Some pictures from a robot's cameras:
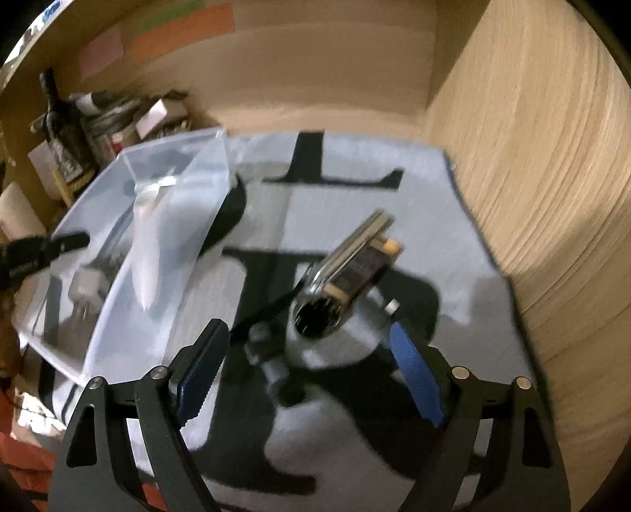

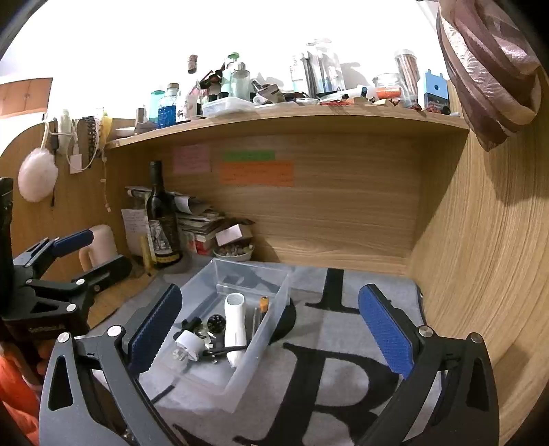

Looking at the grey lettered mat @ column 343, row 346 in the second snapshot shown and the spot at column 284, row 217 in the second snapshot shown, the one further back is the spot at column 284, row 217 in the second snapshot shown.
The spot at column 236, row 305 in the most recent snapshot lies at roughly 33.3 cm from the camera.
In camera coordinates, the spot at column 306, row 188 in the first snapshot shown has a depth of 26.8 cm.
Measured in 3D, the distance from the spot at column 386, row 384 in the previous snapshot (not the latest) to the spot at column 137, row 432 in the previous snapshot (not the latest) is 18.3 cm.
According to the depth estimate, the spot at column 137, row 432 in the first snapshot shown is 11.0 cm from the camera.
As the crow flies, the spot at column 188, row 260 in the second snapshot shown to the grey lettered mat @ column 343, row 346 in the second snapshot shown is 40.7 cm.
